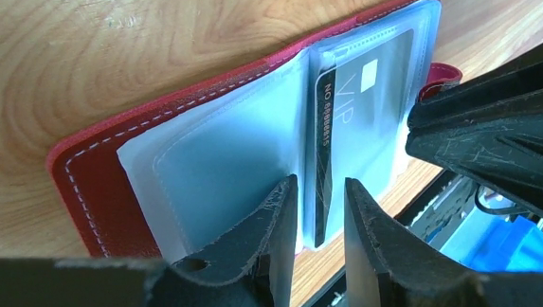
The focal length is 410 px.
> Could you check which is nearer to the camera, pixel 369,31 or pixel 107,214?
Going with pixel 107,214.
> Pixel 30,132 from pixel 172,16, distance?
I get 37 mm.
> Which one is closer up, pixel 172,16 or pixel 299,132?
Should be pixel 172,16.
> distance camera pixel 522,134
Roughly 139 mm.
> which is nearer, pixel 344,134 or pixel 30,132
I'd say pixel 30,132.
